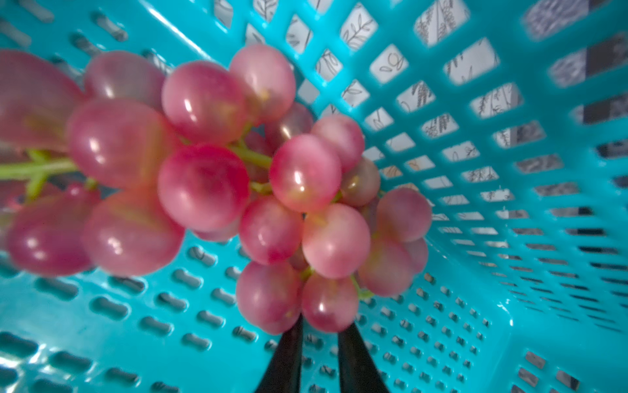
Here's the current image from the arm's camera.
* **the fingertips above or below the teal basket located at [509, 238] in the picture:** below
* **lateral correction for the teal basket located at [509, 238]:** right
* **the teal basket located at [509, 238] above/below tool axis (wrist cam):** up 1.3 inches
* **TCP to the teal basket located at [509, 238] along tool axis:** 0.4 inches
